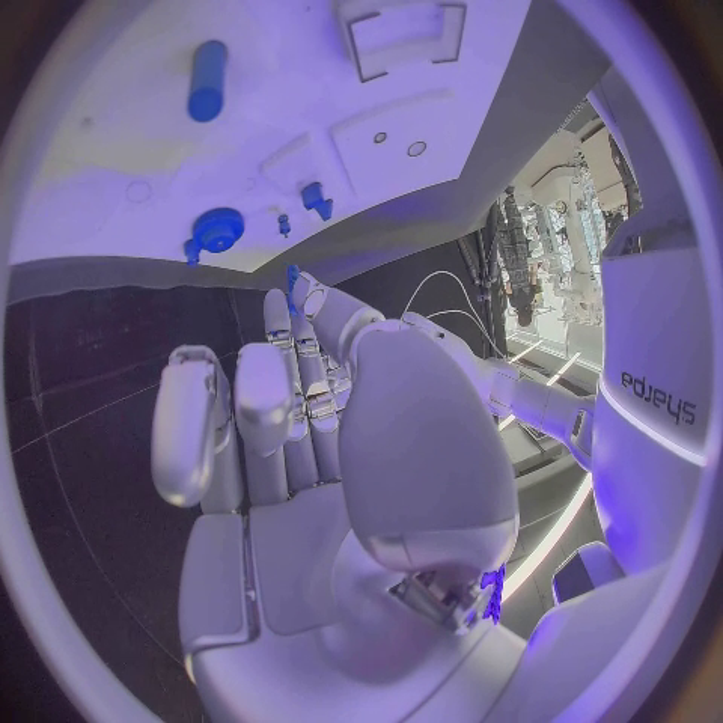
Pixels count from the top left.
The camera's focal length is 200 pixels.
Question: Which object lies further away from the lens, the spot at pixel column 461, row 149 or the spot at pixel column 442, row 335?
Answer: The spot at pixel column 442, row 335

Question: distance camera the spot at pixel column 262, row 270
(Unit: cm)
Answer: About 36.1 centimetres

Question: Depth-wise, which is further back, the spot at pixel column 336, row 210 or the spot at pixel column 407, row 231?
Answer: The spot at pixel column 407, row 231

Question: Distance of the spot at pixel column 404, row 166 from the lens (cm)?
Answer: About 19.3 centimetres

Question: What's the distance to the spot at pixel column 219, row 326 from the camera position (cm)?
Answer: About 75.2 centimetres

